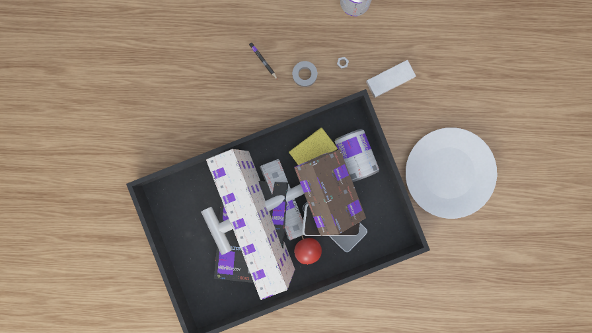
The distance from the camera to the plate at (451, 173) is 1.23 m.
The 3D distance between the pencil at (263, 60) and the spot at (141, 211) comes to 0.47 m.
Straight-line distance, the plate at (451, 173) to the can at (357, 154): 0.25 m.
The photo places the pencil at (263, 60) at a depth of 1.24 m.
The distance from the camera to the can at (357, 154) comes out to 1.17 m.
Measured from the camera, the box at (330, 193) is 1.10 m away.
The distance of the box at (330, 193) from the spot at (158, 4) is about 0.64 m.
